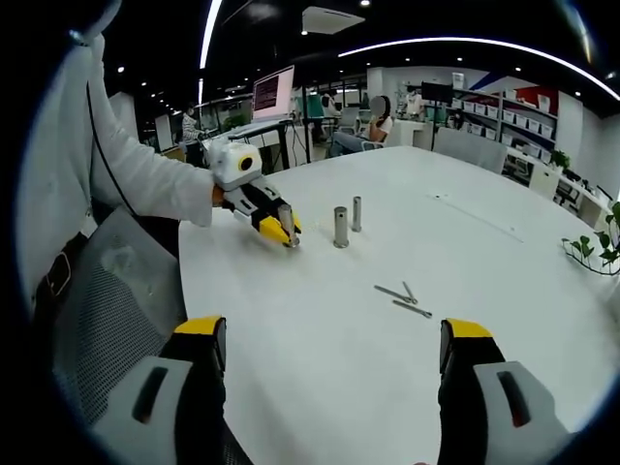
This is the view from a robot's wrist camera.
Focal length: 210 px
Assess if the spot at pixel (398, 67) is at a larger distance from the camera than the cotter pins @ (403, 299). Yes
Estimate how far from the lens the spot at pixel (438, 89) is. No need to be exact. The depth is 101 inches.
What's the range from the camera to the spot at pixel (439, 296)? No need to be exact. Close to 9 inches.
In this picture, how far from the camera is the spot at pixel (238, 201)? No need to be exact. Depth: 12 inches.
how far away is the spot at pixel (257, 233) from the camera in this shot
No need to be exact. It's 15 inches away.
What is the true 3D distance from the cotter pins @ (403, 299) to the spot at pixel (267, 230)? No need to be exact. It comes to 8 inches.
